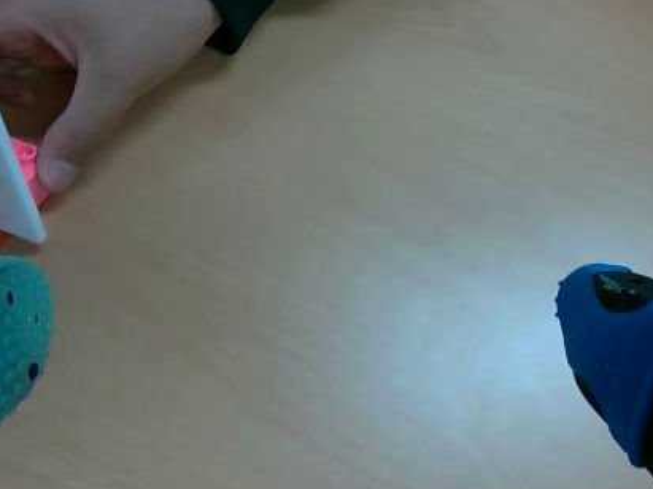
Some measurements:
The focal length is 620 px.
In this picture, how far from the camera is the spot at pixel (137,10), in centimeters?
29.7 cm
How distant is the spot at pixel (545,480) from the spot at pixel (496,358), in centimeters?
5.9 cm
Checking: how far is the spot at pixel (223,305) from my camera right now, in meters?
0.295 m
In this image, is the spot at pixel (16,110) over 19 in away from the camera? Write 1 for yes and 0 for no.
0
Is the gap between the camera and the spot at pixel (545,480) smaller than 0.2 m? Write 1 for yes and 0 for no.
0
